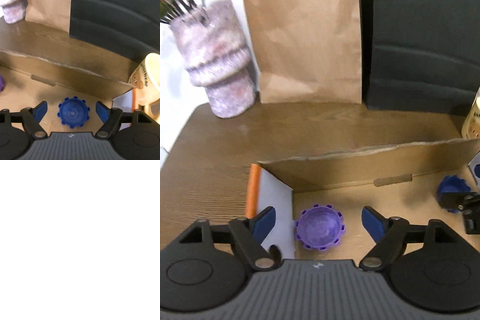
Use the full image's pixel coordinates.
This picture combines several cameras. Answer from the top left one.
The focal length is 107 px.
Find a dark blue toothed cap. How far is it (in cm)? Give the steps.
Position in the image: (73, 115)
Endpoints: (63, 101), (84, 123)
Apparent size = √((84 - 63)² + (123 - 101)²) = 30 px
Physical size ≈ 5.1 cm
Depth = focal length · physical size / apparent size = 107 · 5.1 / 30 = 18.2 cm
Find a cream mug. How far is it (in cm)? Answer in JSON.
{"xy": [157, 79], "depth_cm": 19.3}
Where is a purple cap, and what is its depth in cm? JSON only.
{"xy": [1, 86], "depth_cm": 19.2}
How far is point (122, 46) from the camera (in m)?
0.245
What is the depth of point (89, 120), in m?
0.182
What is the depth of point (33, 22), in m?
0.340
